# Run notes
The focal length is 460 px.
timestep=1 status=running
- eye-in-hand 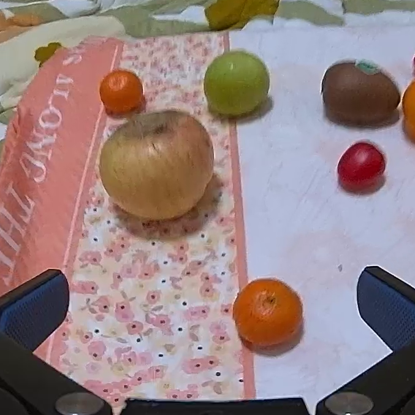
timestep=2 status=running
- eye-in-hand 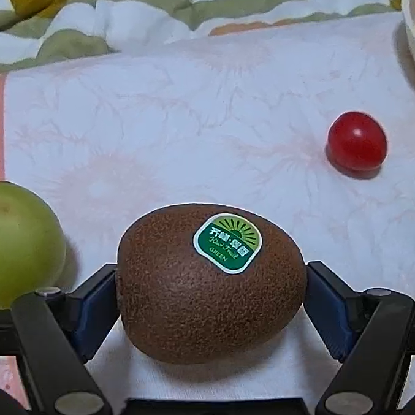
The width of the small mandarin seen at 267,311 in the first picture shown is 36 mm.
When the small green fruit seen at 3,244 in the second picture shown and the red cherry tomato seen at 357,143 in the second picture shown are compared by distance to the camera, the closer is the small green fruit.
